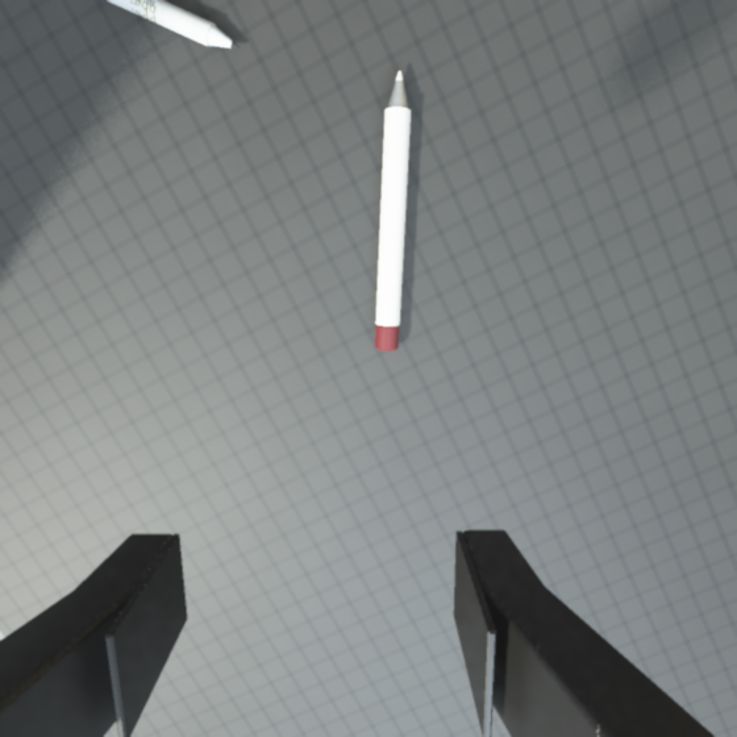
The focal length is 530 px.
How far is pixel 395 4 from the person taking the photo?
0.235m

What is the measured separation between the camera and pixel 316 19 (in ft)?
0.778

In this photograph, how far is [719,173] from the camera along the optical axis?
24.7cm

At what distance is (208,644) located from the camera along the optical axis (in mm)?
307

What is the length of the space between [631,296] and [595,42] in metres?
0.116

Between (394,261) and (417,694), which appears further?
(417,694)

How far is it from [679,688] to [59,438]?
375mm

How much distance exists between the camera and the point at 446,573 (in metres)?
0.294

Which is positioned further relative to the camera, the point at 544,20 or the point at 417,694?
the point at 417,694

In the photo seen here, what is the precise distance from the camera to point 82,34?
0.241 metres

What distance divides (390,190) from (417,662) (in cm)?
26.0

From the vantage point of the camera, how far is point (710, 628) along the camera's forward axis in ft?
0.974

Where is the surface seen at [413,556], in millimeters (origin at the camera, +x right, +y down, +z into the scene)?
(25, 103, 292)

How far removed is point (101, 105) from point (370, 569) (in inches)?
10.60

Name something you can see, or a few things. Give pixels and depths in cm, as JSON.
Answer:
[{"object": "marker", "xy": [392, 217], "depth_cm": 24.3}]

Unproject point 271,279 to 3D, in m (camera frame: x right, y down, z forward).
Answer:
(-0.048, -0.044, 0.262)

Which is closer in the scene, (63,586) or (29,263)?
(29,263)

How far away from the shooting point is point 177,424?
27.9 cm
